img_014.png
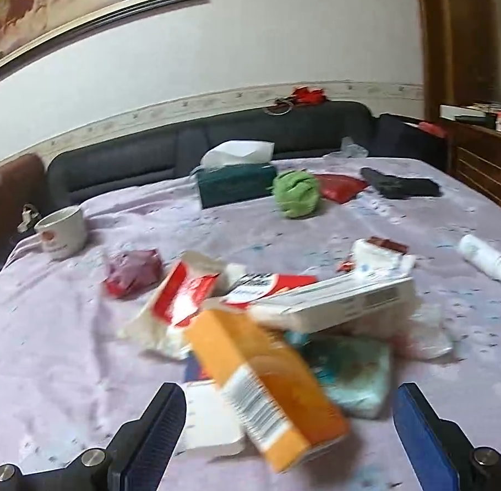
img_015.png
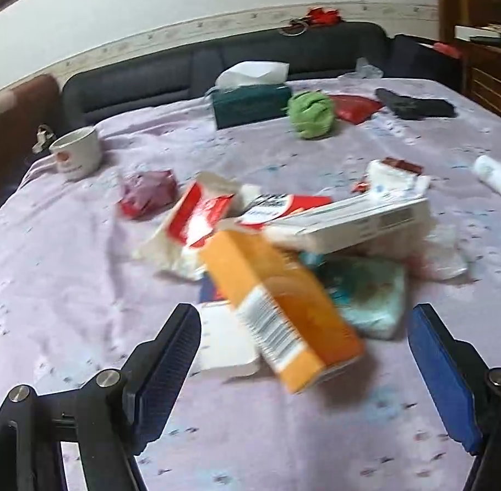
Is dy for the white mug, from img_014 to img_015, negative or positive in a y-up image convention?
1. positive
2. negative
1. positive
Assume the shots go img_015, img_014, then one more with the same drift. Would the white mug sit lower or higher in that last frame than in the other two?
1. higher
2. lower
2. lower
